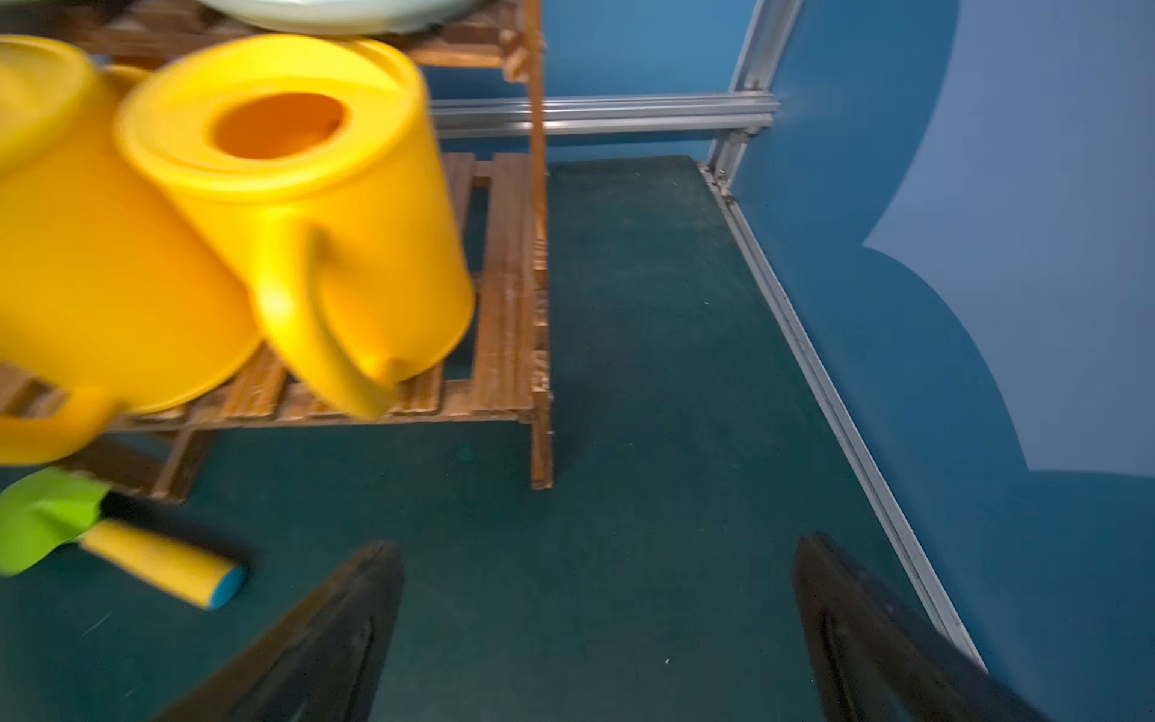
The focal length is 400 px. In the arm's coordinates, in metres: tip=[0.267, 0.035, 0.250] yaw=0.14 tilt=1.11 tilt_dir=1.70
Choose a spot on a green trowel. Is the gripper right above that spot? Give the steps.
Green trowel: at (174, 567)
Where the gripper would land: (567, 636)
Offset right in the image ≈ -0.268 m
Offset up in the image ≈ 0.032 m
Image right, in the arm's axes = (cos(yaw), sin(yaw)) = (cos(0.14), sin(0.14)) = (0.990, 0.140)
Image up, in the arm's axes = (-sin(yaw), cos(yaw)) = (-0.140, 0.990)
Move = offset right * image right + offset up * image up = -0.268 * (0.990, 0.140) + 0.032 * (-0.140, 0.990) = (-0.270, -0.006) m
Goal = tip + move = (0.267, 0.035) + (-0.270, -0.006) = (-0.003, 0.029) m
Distance to move = sqrt((-0.270)^2 + (-0.006)^2) = 0.270 m
Lined up (within 0.02 m)? 0.270 >= 0.02, so no
